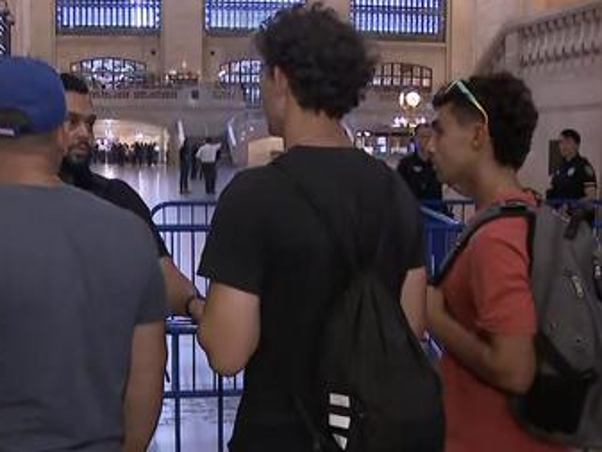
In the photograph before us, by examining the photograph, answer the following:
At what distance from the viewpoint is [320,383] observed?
7.78 feet

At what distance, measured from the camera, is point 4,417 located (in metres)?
2.08

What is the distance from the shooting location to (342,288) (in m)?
2.40

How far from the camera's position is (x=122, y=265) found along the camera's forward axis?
7.09ft

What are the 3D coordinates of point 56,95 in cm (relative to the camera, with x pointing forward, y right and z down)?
(217, -52, -28)

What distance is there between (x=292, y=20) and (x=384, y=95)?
187 feet

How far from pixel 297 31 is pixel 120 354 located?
0.87m

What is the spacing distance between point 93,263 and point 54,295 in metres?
0.11

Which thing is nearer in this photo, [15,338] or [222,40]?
[15,338]

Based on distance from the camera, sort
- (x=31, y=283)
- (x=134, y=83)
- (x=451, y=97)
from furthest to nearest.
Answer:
(x=134, y=83), (x=451, y=97), (x=31, y=283)

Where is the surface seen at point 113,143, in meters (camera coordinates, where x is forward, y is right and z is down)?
(57.50, -10.48, -4.59)

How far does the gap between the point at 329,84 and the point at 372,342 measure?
2.04ft

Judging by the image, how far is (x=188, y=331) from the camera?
3.65m

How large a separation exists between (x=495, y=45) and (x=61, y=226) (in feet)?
62.9

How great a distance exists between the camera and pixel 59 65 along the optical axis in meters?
70.7

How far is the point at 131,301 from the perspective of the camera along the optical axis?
86.7 inches

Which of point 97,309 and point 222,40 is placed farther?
point 222,40

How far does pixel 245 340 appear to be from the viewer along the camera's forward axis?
2351 mm

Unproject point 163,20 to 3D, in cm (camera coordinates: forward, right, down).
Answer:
(6872, -914, -1362)

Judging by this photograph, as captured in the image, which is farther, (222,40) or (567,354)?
(222,40)

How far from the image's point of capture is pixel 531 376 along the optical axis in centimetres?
267

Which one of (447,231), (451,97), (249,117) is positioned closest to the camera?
(451,97)

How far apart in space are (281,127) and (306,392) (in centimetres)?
64
